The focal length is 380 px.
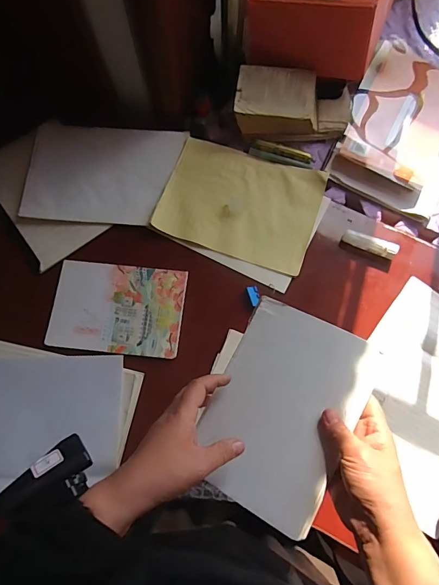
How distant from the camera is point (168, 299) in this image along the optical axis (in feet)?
1.976

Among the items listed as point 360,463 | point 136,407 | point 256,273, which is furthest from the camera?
point 256,273

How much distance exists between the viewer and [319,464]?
38.0 centimetres

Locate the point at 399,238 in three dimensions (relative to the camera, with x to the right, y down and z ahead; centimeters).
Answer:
(29.3, -8.7, 62.9)

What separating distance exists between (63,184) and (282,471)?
57.0 cm

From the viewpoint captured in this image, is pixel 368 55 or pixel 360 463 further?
pixel 368 55

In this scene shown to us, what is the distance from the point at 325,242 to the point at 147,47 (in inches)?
15.77

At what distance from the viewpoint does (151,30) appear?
1.848 feet

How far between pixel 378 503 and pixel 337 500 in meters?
0.047

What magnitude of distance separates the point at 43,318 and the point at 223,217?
330 millimetres

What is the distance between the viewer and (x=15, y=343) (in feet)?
1.917

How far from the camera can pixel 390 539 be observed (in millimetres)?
312

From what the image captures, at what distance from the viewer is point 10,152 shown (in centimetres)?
69.2

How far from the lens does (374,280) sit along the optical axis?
2.015ft

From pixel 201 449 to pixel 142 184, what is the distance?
0.472 meters

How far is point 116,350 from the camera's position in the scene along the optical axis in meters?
0.582

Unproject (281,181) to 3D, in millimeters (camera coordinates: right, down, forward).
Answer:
(106, -189, 662)

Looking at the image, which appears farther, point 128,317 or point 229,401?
point 128,317

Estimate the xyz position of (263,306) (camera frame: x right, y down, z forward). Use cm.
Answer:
(5.2, 1.6, 44.9)

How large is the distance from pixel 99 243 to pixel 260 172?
0.298 meters

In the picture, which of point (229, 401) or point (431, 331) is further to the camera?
point (431, 331)

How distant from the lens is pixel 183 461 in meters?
0.327

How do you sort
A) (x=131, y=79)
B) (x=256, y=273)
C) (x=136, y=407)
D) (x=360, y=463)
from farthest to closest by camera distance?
(x=131, y=79), (x=256, y=273), (x=136, y=407), (x=360, y=463)
